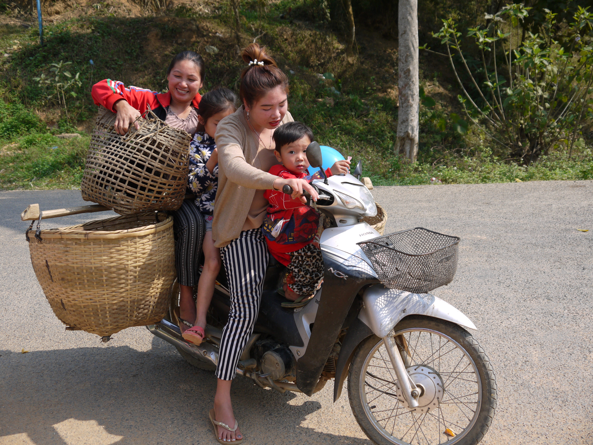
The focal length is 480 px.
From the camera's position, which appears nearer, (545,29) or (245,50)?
(245,50)

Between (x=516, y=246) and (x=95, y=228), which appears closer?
(x=95, y=228)

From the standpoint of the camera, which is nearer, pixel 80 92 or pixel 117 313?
pixel 117 313

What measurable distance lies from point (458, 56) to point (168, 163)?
13.4 metres

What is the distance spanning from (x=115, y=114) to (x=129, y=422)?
1696 mm

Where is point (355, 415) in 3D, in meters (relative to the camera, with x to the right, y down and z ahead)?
(0.29, 0.94, 2.32)

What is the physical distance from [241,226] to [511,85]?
28.8 feet

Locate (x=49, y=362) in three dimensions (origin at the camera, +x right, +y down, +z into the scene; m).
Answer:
(-1.68, 0.95, 3.26)

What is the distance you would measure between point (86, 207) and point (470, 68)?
13102 millimetres

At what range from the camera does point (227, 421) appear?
246 cm

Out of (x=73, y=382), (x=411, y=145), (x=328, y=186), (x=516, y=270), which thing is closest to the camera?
(x=328, y=186)

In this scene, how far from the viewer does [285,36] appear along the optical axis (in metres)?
14.4

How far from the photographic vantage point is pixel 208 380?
10.1 ft

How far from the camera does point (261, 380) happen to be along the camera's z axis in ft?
8.39

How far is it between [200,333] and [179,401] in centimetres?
54

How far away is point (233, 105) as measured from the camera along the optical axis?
2957mm

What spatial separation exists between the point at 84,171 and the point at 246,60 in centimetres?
106

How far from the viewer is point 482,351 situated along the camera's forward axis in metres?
2.14

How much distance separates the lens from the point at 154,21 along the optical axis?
14.1 meters

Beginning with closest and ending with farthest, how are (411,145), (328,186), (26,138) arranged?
(328,186), (411,145), (26,138)

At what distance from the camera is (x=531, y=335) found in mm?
3293

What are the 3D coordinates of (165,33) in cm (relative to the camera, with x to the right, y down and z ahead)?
(-376, -541, 1376)

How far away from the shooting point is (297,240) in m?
2.33
